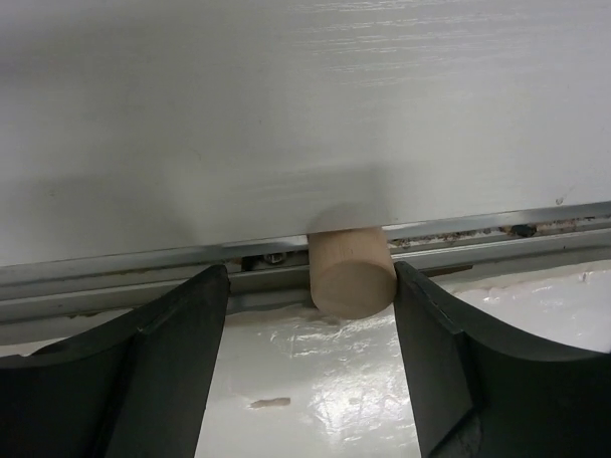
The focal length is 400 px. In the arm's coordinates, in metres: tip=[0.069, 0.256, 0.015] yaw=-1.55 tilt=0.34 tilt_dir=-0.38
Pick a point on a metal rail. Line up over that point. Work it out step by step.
Metal rail: at (121, 277)
Spot straight below the gripper: (309, 271)
Error right in the picture: about -0.066 m
Error up in the picture: about 0.007 m
Picture right, in the arm's axes = (cos(yaw), sin(yaw)) = (cos(-1.55), sin(-1.55)) = (0.021, -1.000)
Picture up, in the arm's axes = (-sin(yaw), cos(yaw)) = (1.000, 0.021)
Move = error right * picture right + error up * picture up = -0.066 * (0.021, -1.000) + 0.007 * (1.000, 0.021) = (0.006, 0.066) m
Target = tip + move = (0.069, 0.256) + (0.006, 0.066) = (0.075, 0.322) m
Length of the move = sqrt(0.006^2 + 0.066^2) = 0.066 m
Lined up before moving (within 0.02 m)? 0.066 >= 0.02, so no
